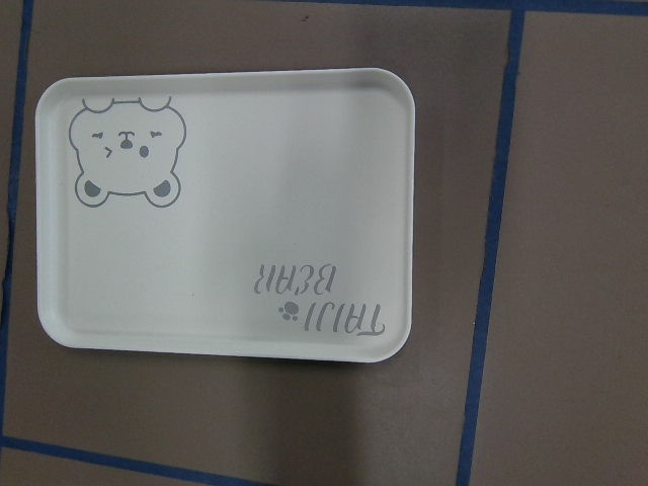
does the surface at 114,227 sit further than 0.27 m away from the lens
Yes

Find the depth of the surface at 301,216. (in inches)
14.6 in

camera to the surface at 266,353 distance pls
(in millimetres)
371 mm

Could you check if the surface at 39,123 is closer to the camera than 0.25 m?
No

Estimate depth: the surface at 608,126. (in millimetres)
341 mm

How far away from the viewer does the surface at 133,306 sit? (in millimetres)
390 mm

